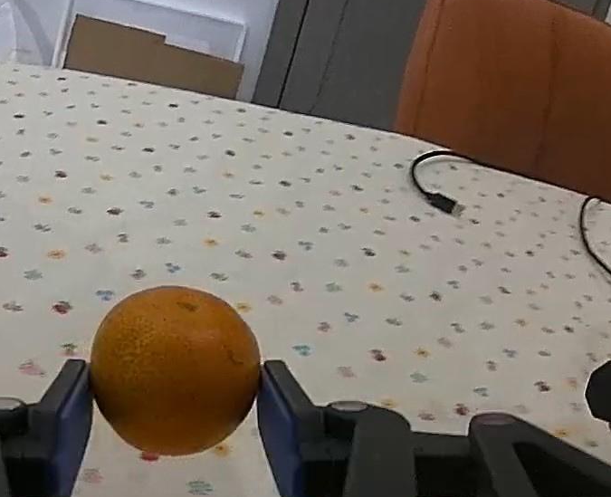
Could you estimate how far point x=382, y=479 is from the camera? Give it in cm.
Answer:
About 8.5 cm from the camera.
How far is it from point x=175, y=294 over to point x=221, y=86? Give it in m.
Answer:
Just about 1.570 m.
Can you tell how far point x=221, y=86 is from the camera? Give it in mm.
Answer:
Point x=221, y=86 sits about 1650 mm away.
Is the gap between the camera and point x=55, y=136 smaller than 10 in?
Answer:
No
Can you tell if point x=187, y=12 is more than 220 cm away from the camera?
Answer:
No
